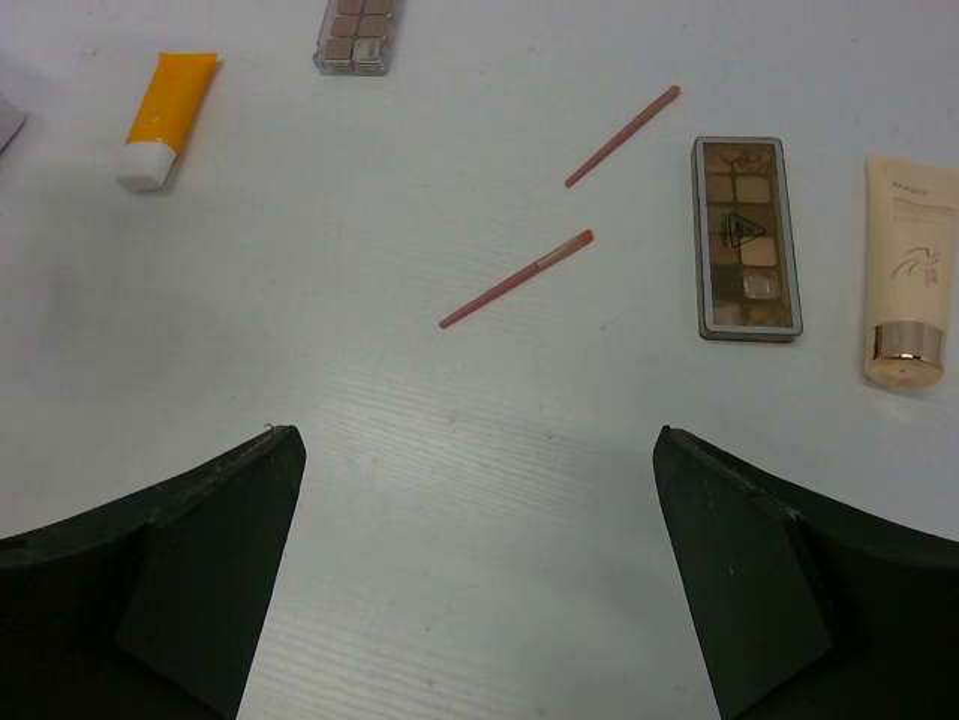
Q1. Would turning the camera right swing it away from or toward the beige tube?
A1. toward

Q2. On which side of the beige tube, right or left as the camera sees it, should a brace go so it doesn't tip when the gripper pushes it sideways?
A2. right

